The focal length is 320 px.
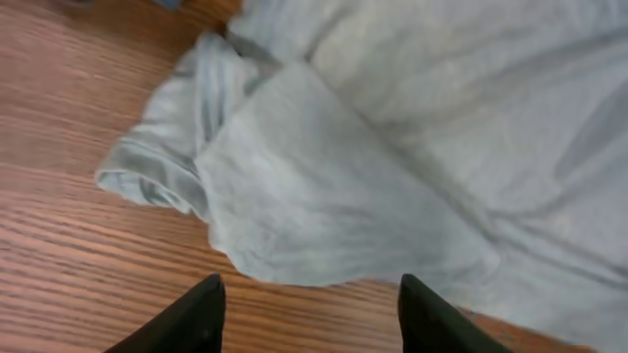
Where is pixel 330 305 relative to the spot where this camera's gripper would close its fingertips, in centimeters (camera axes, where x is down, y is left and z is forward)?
(5.5, -1.2, 12.4)

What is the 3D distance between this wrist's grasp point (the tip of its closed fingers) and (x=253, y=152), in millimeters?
78

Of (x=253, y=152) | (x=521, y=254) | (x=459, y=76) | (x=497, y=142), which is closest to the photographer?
(x=253, y=152)

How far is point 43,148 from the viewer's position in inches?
5.92

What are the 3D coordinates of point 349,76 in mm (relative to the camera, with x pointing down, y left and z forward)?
(-55, -19, 175)

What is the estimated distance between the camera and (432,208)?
194mm

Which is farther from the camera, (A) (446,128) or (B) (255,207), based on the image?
(A) (446,128)

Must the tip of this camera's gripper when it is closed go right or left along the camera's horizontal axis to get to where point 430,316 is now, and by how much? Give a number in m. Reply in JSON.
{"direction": "right", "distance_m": 0.027}

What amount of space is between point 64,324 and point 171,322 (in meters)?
0.169

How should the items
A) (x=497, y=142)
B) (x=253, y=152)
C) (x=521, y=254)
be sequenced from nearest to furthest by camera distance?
(x=253, y=152)
(x=497, y=142)
(x=521, y=254)

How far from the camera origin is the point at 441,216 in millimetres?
195

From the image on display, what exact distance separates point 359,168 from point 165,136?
0.105m

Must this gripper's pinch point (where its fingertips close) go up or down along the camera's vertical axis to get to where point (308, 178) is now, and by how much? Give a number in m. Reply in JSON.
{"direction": "up", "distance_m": 0.033}

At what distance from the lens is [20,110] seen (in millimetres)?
144

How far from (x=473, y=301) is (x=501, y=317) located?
0.039 meters

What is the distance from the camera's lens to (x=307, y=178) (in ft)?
0.557

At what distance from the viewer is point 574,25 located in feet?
0.657

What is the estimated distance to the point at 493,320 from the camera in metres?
0.266

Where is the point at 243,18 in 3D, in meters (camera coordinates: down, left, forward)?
(-0.078, 0.034, 0.154)

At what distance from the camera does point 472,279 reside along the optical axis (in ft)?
0.761

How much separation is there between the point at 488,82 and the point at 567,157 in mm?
95

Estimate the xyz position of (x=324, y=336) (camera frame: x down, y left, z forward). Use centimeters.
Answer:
(11.4, -0.7, 22.7)

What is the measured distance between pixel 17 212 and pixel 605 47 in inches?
14.23

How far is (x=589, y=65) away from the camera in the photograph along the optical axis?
21.2 cm

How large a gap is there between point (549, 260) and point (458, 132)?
152 mm

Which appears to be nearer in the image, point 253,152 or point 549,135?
point 253,152

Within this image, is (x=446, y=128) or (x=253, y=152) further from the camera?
(x=446, y=128)
